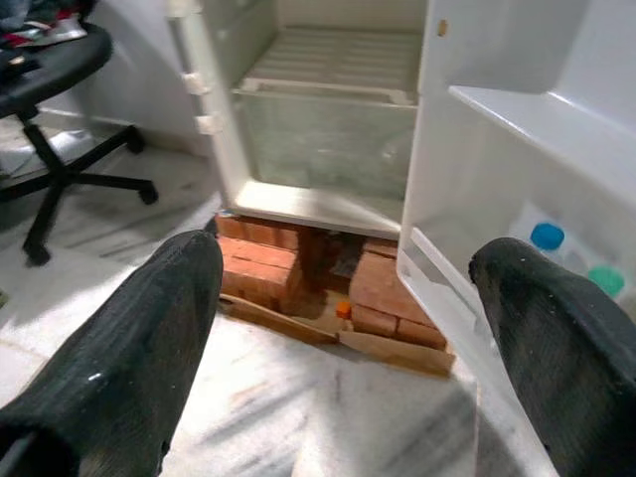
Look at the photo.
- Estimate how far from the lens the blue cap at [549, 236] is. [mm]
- 435 mm
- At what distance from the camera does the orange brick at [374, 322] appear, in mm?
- 810 mm
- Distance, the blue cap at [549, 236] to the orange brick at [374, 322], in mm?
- 437 mm
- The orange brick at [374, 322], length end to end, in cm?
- 8.9 cm
